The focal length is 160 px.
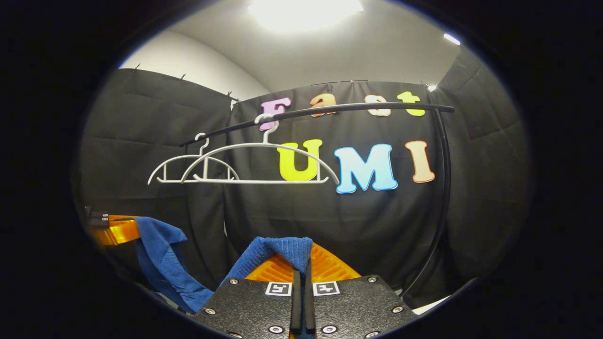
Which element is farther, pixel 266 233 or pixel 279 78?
pixel 279 78

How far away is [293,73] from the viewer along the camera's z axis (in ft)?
6.747

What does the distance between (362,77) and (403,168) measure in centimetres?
227.9

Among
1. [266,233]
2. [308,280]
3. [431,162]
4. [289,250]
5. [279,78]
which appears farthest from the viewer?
[279,78]

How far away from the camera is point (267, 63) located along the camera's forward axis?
1.769 meters

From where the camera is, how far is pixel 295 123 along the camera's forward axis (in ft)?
3.465

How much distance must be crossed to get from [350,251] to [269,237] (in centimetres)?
51.8

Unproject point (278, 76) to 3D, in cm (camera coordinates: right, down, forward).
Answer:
(-43.0, -194.4, 215.0)

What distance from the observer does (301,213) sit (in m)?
0.873

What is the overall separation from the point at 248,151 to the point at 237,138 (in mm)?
183

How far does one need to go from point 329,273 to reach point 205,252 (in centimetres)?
114.5

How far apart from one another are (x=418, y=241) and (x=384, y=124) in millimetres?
877

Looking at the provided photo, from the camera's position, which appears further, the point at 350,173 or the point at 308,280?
the point at 350,173

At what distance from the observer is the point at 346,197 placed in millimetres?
811

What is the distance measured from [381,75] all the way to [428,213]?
8.296 ft

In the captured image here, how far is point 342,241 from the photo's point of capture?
0.764m

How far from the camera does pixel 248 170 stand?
109.0 cm

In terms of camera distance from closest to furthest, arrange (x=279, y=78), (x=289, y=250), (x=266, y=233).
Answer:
1. (x=289, y=250)
2. (x=266, y=233)
3. (x=279, y=78)

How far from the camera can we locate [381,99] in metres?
0.872

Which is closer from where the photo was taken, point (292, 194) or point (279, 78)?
point (292, 194)

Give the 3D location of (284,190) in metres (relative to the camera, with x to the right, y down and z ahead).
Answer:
(-0.110, 0.124, 0.939)

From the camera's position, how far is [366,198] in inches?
30.33

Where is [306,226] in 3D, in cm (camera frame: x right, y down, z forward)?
(2.5, 35.8, 84.6)
